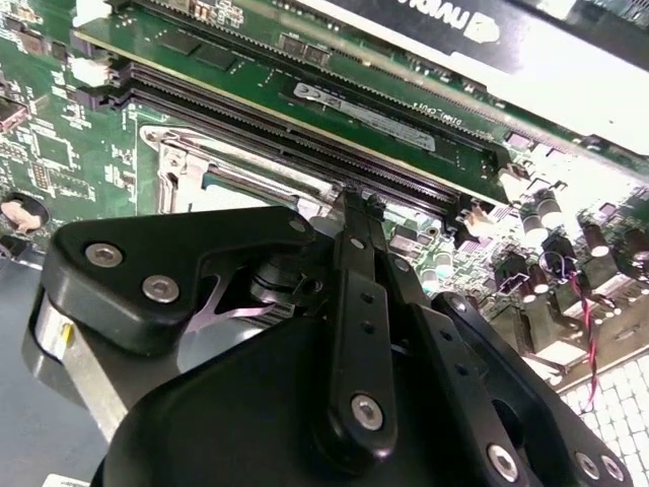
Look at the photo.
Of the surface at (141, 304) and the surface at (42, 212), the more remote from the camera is the surface at (42, 212).
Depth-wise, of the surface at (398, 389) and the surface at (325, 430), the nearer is the surface at (325, 430).
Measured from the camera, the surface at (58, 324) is 0.072m away.
